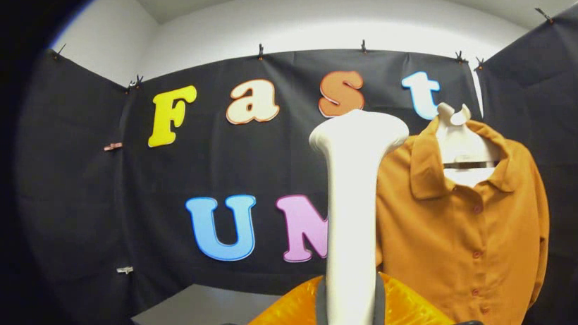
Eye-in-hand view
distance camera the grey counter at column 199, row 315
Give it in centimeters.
About 41.9 centimeters.
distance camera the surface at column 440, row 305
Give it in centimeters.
About 28.2 centimeters.
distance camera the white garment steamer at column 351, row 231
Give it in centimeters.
About 11.7 centimeters.
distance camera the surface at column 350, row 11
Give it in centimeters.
About 105.6 centimeters.
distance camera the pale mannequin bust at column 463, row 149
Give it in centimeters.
About 33.8 centimeters.
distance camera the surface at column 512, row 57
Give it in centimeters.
About 57.0 centimeters.
